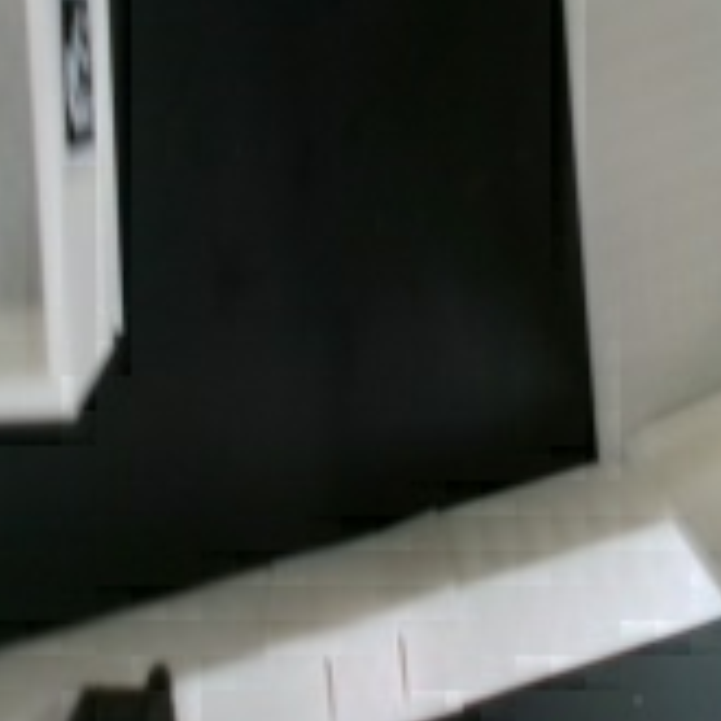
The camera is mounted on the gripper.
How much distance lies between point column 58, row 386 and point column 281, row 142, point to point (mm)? ~66mm
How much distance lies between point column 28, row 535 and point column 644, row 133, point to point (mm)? ~186mm
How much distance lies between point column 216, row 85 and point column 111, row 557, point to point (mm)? ~81mm
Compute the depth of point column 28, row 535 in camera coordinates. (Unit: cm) Close to 20.1cm.
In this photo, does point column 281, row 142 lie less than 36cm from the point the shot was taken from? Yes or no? Yes.
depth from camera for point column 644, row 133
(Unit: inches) 7.7in.
